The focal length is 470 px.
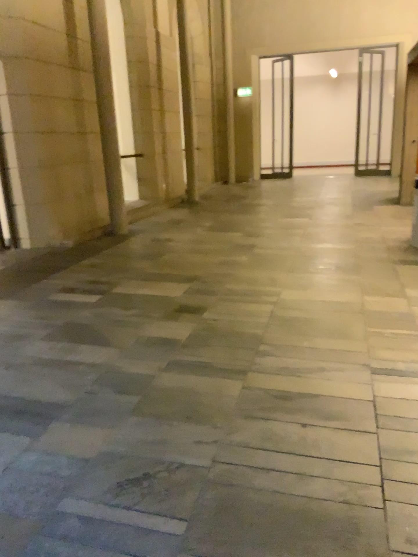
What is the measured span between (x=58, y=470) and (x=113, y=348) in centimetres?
106

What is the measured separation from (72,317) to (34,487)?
166cm

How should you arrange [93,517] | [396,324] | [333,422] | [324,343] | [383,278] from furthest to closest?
[383,278]
[396,324]
[324,343]
[333,422]
[93,517]

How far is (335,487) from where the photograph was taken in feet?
5.25

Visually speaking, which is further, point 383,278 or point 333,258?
point 333,258

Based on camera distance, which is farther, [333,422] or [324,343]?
[324,343]

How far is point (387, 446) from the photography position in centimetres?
181

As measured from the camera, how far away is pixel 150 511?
153 cm

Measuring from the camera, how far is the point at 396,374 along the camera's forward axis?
2.36m

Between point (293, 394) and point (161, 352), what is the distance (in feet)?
2.74

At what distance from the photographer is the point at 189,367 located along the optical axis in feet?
8.17

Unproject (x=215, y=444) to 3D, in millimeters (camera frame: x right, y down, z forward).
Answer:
(30, 679, 1847)

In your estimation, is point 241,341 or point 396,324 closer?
point 241,341

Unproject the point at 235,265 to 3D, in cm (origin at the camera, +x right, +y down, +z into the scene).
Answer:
(25, -6, 425)

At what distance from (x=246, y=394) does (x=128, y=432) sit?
0.59m

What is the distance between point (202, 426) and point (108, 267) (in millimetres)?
2626

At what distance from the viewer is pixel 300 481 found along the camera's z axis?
5.36 ft

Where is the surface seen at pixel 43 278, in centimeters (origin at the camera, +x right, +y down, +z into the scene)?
(-145, 5, 413)

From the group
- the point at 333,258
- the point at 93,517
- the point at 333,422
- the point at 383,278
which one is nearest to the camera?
the point at 93,517

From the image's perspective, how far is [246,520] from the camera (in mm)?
1477

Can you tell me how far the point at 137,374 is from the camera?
2.44m

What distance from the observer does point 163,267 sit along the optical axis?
426 centimetres

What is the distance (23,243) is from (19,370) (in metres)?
2.74
